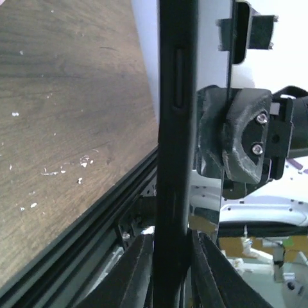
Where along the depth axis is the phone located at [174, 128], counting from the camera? 73 millimeters.
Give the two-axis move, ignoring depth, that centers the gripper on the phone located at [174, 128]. Right 1 millimeter / up 48 millimeters.
